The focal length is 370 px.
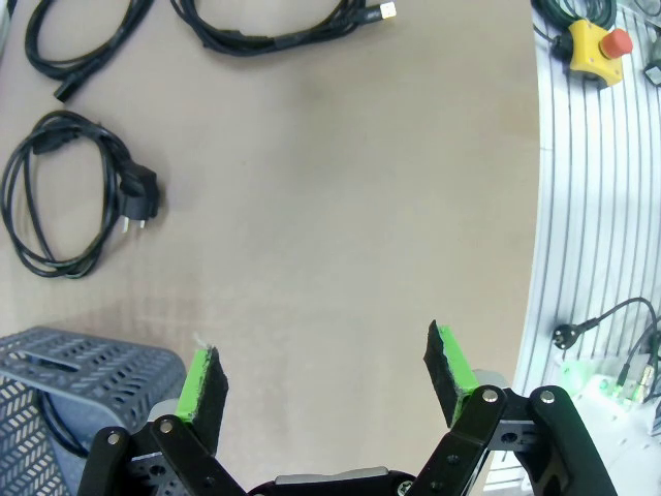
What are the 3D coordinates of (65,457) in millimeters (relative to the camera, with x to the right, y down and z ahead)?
(-328, 251, 328)

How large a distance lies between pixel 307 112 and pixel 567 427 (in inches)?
10.93

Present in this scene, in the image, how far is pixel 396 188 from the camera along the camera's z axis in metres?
0.295

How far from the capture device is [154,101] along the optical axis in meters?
0.287

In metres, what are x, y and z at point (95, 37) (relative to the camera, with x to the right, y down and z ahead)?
(-0.236, -0.216, 0.277)

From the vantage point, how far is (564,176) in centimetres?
43.5

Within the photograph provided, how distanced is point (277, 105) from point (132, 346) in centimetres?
24.7

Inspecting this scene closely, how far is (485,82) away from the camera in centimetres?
28.4

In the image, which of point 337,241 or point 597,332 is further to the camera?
point 597,332

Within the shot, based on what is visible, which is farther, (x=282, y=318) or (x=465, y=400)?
(x=282, y=318)

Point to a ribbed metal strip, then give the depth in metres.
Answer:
(577, 207), 0.439 metres

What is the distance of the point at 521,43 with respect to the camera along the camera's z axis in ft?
0.916

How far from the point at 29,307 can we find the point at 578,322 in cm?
70.5

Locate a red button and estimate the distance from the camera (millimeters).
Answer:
[593, 52], 360 millimeters

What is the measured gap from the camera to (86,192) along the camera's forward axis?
11.65 inches

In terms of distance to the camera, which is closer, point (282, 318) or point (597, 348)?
point (282, 318)

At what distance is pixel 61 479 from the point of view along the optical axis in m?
0.324

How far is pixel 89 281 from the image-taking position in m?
0.306

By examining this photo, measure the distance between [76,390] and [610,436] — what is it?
57.0 centimetres
